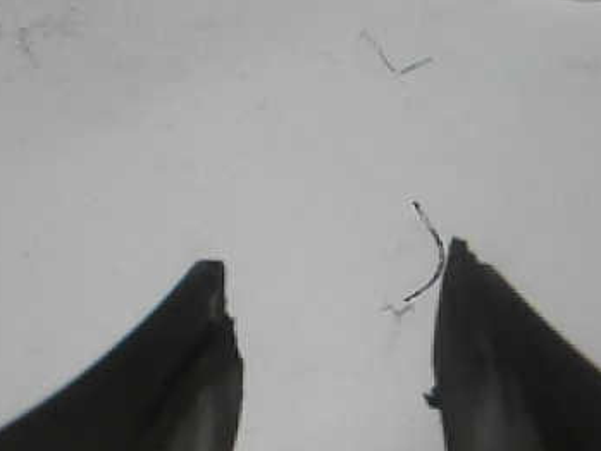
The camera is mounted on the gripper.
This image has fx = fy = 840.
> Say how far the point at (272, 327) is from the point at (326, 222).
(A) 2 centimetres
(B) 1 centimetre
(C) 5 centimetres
(C) 5 centimetres
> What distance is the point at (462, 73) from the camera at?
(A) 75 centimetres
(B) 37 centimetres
(B) 37 centimetres
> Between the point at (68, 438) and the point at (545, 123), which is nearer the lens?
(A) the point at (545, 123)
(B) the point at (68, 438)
(B) the point at (68, 438)
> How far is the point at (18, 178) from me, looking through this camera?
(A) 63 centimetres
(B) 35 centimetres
(B) 35 centimetres
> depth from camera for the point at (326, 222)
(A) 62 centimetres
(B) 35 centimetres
(B) 35 centimetres
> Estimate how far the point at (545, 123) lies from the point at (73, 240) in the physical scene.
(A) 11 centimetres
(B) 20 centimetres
(B) 20 centimetres
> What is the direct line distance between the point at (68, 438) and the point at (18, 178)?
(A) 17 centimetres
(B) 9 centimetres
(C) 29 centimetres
(C) 29 centimetres
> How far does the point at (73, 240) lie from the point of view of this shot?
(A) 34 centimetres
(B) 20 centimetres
(A) 34 centimetres
